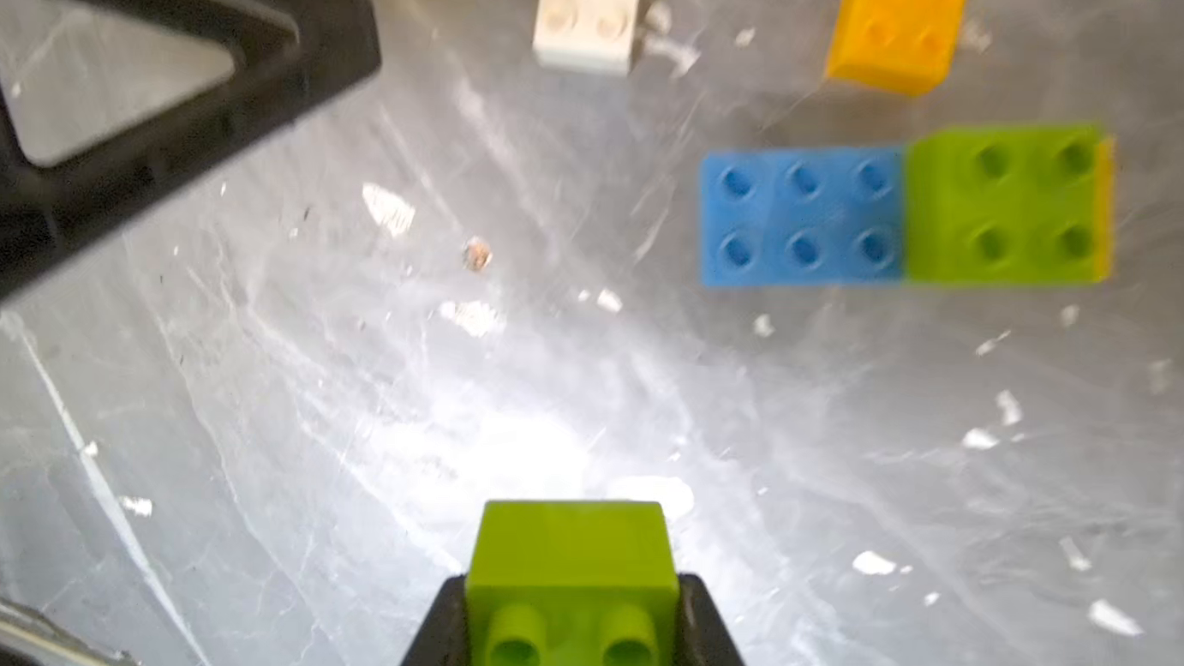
Operator: Depth reading at the lime green brick at (1003, 188)?
1: 8.5 centimetres 2: 12.5 centimetres 3: 18.6 centimetres 4: 5.7 centimetres
Robot: 2
Operator: Distance between the blue brick at (804, 213) and the lime green brick at (1003, 188) please
1: 2.2 centimetres 2: 7.4 centimetres 3: 4.0 centimetres 4: 13.5 centimetres
Robot: 3
Operator: Roughly how long would you say the blue brick at (804, 213) is?
1: 4.8 centimetres 2: 0.8 centimetres 3: 2.6 centimetres 4: 1.4 centimetres
Robot: 1
